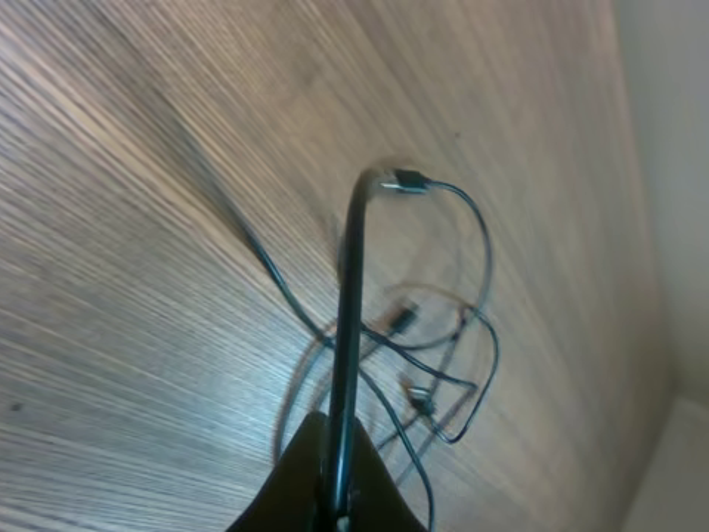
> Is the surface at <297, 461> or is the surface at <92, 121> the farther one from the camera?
surface at <92, 121>
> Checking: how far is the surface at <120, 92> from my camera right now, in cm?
17.0
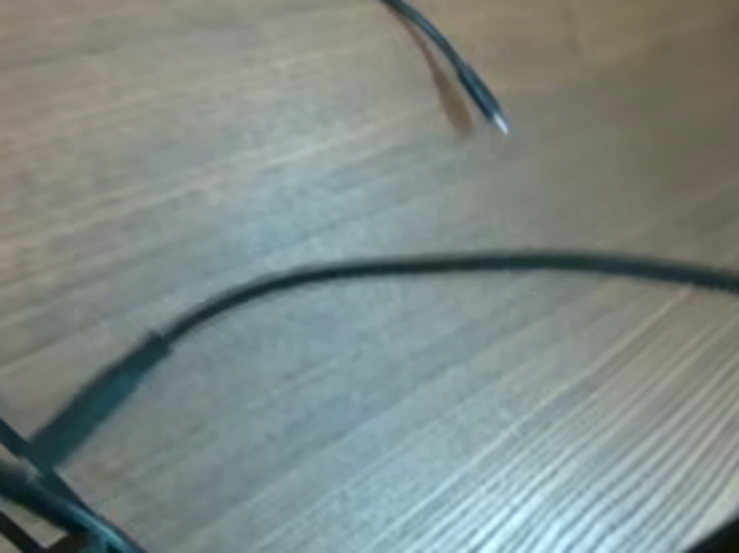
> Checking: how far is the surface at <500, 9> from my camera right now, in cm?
36.2
